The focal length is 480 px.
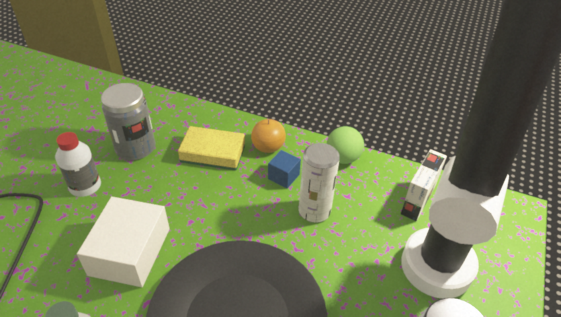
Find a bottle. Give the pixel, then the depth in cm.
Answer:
(77, 165), 75.7 cm

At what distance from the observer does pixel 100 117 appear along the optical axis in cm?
94.8

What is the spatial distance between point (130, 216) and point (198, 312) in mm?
173

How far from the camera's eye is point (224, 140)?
867mm

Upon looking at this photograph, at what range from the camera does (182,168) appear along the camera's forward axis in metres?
0.857

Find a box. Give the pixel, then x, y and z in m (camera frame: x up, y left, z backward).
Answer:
(124, 242), at (-0.117, 0.218, -0.675)

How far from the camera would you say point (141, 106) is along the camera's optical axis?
0.807m

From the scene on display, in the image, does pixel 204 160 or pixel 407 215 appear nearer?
pixel 407 215

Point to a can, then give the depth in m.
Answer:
(318,181), 0.706 m

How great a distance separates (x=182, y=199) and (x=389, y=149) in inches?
50.68

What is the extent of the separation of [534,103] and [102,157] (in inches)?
27.47

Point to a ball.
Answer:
(346, 144)

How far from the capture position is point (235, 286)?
690 mm

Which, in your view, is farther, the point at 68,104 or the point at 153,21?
the point at 153,21

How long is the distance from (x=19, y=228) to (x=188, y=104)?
0.388 meters

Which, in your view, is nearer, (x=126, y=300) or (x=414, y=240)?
(x=126, y=300)

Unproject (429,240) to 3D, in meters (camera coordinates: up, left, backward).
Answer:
(-0.114, -0.206, -0.666)

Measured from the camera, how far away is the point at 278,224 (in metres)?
0.775

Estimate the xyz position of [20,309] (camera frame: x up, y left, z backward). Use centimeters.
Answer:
(-20.8, 35.7, -66.1)

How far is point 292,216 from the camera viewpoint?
787 mm

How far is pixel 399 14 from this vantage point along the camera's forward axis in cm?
272.0
